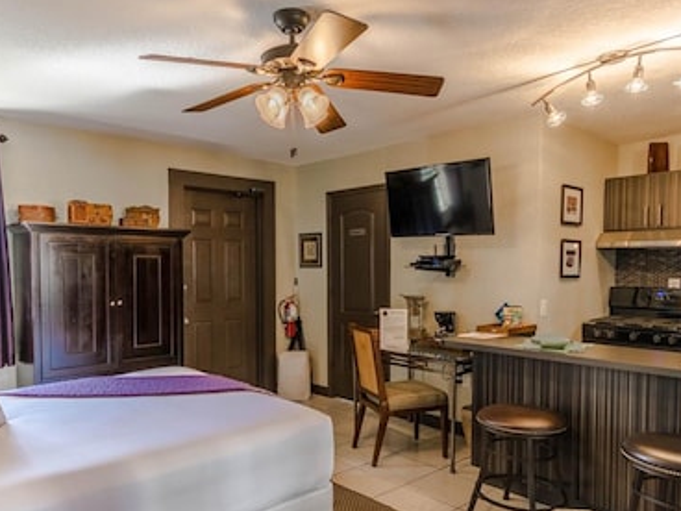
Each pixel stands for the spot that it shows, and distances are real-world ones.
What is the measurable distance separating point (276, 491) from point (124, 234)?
2.57 meters

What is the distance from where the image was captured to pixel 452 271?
4395 millimetres

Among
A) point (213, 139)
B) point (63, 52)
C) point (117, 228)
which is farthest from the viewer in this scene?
point (213, 139)

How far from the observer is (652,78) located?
3239mm

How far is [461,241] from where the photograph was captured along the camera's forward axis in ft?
14.5

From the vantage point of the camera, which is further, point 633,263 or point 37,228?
point 633,263

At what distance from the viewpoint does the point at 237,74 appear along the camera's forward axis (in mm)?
3107

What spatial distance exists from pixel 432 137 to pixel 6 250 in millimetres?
3515

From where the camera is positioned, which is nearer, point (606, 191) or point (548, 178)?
point (548, 178)

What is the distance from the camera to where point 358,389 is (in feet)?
13.2

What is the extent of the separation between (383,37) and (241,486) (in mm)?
2179

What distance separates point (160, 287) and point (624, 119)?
3.87 m

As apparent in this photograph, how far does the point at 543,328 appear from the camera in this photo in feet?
13.1

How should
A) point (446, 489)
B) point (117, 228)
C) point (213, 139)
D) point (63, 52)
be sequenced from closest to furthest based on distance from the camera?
point (63, 52), point (446, 489), point (117, 228), point (213, 139)

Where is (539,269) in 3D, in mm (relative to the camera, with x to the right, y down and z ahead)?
(1495, 119, 3963)

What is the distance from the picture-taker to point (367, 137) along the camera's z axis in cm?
470

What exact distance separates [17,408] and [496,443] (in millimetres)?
2729

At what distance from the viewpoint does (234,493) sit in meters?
1.99

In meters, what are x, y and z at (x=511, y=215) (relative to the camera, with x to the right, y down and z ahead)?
(1.33, -0.30, 4.11)

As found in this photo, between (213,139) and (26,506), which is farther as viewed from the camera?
(213,139)

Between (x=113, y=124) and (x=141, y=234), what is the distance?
2.98 feet

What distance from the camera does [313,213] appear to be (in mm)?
5676

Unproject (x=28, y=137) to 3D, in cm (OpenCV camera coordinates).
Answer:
(-242, -90, 391)
